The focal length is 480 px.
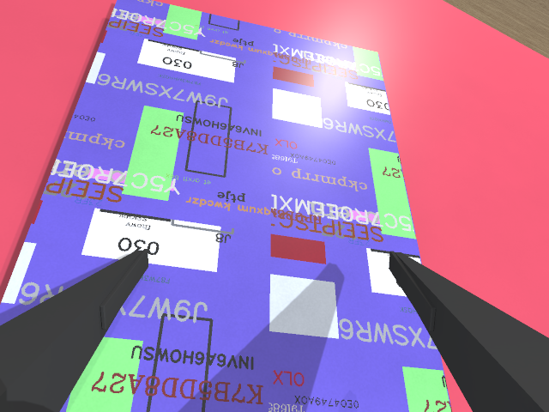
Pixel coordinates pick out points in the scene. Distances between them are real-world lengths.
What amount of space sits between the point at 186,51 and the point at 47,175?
9.1cm

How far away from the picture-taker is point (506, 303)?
0.201 metres

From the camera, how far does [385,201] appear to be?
0.675 ft

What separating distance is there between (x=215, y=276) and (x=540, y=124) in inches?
9.04

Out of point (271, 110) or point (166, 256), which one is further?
point (271, 110)

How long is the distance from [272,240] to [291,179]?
32mm

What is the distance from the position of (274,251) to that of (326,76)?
4.45 inches

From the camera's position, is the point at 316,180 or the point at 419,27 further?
the point at 419,27

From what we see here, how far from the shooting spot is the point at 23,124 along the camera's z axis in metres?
0.194

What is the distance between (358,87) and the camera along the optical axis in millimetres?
249

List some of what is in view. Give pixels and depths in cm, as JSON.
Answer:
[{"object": "book", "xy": [234, 224], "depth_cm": 17.9}]

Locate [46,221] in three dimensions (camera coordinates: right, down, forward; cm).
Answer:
(-7.6, 0.5, 16.1)

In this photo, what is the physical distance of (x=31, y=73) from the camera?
0.695 feet

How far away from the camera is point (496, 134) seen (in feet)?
0.890

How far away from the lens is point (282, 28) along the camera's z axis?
28.2cm

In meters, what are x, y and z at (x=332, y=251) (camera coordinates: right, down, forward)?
(0.022, 0.017, 0.183)

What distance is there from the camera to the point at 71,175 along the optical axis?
0.174 meters

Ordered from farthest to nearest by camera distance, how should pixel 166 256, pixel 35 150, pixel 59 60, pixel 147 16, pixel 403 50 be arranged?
pixel 403 50, pixel 147 16, pixel 59 60, pixel 35 150, pixel 166 256
